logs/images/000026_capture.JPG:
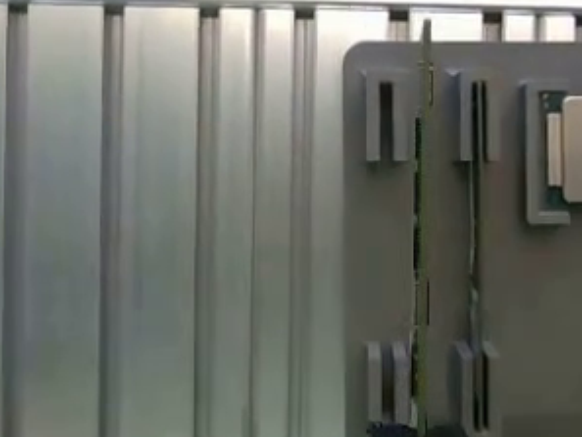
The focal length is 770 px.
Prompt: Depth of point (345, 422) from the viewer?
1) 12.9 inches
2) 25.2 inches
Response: 1)

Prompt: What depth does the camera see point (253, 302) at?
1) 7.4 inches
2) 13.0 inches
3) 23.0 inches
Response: 2)

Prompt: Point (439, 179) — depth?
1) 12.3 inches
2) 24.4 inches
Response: 1)

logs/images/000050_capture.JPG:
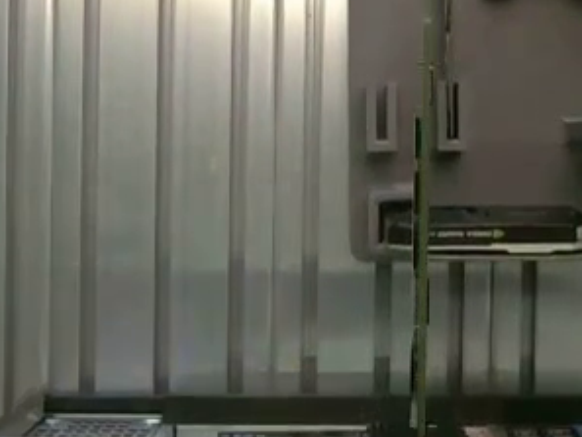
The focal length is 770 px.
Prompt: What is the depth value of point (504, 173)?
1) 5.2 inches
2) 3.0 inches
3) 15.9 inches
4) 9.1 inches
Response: 3)

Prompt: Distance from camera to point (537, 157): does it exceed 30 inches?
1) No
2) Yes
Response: 1)

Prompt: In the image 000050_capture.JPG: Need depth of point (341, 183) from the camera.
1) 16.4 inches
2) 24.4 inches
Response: 1)

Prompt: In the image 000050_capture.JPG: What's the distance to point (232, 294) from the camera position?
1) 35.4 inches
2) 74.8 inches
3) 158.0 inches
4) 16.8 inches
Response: 4)

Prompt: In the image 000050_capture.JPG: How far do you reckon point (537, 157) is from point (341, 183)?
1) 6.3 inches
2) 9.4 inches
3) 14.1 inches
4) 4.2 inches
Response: 4)

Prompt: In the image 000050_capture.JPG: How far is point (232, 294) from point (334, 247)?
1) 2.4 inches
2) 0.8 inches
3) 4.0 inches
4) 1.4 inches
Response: 1)

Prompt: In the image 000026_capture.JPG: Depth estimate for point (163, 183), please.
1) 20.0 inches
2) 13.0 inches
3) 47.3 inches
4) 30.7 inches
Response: 2)

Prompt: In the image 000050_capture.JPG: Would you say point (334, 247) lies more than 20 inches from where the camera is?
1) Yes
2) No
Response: 2)

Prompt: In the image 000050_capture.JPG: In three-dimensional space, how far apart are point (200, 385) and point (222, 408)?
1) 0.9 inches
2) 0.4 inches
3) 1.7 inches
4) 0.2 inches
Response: 1)

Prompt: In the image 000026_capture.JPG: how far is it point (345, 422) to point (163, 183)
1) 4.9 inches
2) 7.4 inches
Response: 1)

